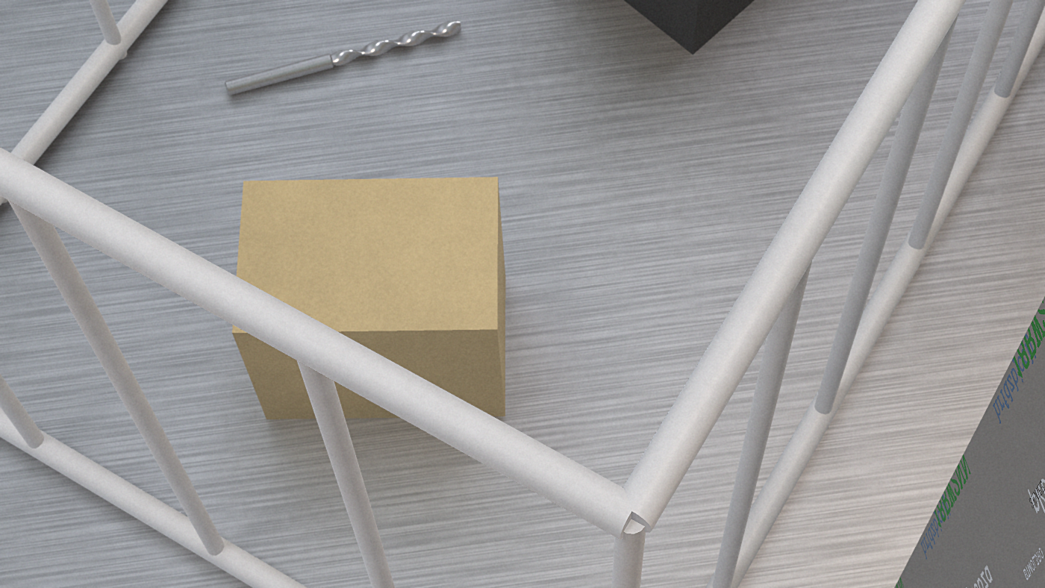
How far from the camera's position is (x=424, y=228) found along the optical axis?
366mm

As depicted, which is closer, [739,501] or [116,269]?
[739,501]

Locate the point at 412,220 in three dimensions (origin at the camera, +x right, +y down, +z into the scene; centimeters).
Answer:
(-2.2, -1.5, 36.6)

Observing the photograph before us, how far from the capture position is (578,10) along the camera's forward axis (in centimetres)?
44.1

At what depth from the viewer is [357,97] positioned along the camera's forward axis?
1.416ft

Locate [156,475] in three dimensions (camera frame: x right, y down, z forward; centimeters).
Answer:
(-7.8, 3.9, 39.1)

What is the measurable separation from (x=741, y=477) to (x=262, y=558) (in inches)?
4.64

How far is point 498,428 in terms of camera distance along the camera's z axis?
0.221m

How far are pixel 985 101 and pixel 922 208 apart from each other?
1.83 inches

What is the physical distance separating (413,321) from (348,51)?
0.332 ft

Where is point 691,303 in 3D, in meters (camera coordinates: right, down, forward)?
(0.037, 0.002, 0.405)

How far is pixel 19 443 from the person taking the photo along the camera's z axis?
1.276 ft

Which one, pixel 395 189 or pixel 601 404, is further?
pixel 601 404

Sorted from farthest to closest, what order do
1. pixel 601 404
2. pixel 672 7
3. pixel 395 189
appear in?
pixel 672 7 → pixel 601 404 → pixel 395 189

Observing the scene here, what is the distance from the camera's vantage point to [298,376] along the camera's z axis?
0.375 m

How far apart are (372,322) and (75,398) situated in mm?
82

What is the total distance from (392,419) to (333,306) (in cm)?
4.5

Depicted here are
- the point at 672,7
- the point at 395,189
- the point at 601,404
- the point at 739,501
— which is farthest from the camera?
the point at 672,7

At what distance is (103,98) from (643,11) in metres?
0.130

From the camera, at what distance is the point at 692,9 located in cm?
41.9

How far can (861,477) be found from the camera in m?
0.386

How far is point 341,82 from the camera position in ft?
1.422
